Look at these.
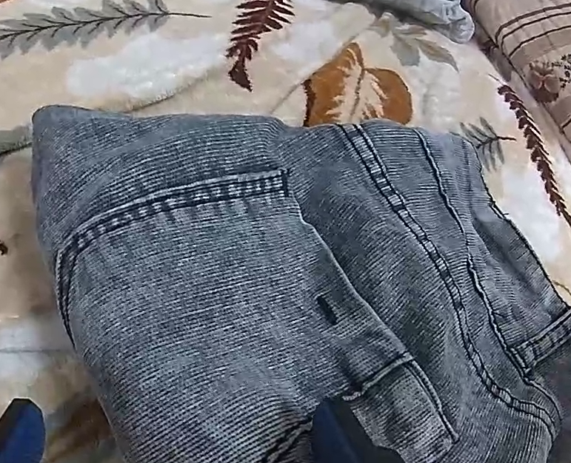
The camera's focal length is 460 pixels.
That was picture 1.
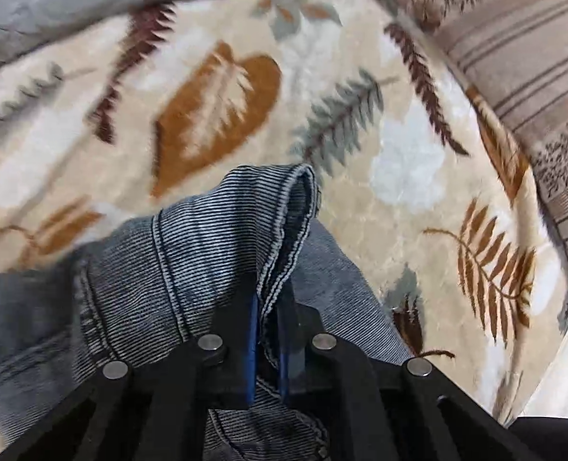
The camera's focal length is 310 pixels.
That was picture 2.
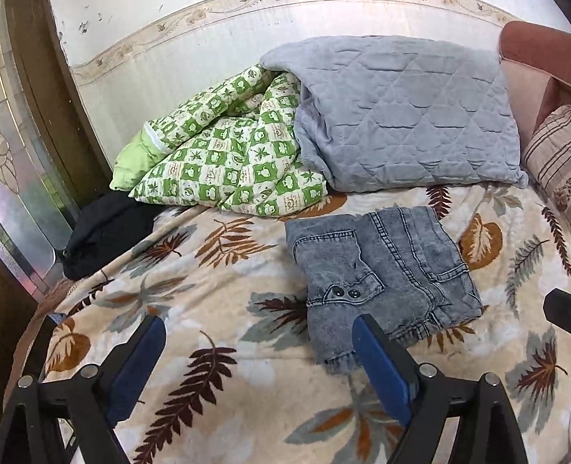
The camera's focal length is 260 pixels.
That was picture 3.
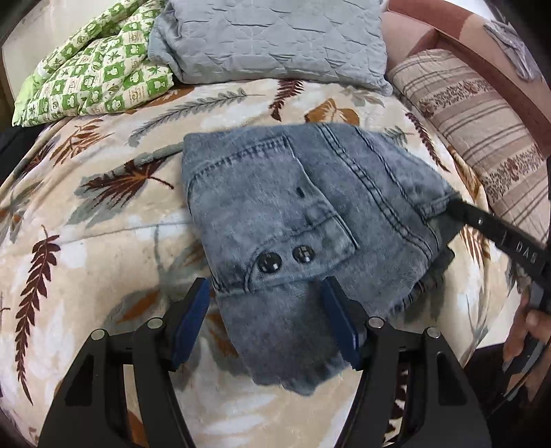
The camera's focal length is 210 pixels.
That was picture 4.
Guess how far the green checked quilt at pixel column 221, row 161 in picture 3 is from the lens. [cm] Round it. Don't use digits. forty-nine centimetres
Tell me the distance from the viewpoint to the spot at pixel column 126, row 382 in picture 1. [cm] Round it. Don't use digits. twelve centimetres
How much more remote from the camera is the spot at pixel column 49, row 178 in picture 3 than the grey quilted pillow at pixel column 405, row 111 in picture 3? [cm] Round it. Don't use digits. nine centimetres
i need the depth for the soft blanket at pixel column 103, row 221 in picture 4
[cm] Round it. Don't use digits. eighteen centimetres
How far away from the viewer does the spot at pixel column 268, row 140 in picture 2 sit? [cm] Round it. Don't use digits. twenty-four centimetres
